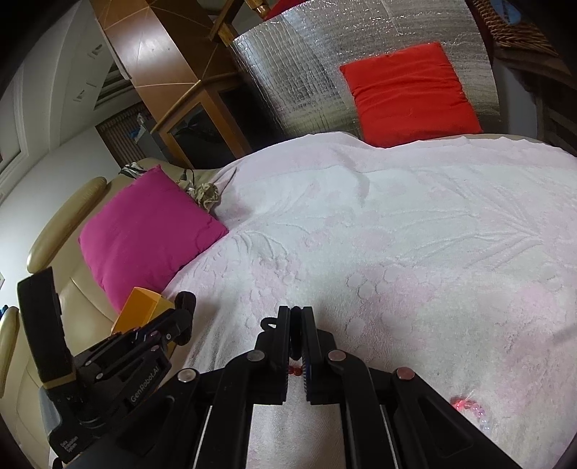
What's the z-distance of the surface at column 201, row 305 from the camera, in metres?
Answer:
Somewhere near 0.347 m.
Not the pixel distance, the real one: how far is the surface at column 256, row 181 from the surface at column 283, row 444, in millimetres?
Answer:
Around 559 mm.
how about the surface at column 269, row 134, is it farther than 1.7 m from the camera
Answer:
No
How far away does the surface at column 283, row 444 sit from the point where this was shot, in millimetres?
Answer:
145 mm.
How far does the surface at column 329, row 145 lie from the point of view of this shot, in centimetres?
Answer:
Around 49.3 cm.
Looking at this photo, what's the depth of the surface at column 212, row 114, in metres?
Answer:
The surface at column 212, row 114 sits about 0.714 m away.
